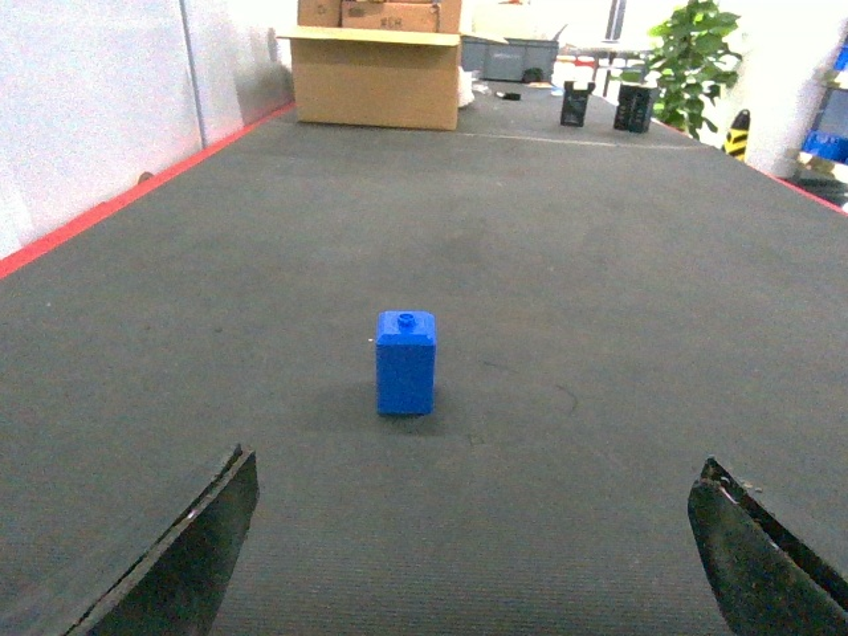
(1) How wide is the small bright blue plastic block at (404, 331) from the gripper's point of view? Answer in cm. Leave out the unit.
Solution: 4.3
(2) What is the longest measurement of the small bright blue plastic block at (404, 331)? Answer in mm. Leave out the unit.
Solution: 82
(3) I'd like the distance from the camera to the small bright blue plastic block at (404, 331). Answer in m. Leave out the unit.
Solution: 0.402
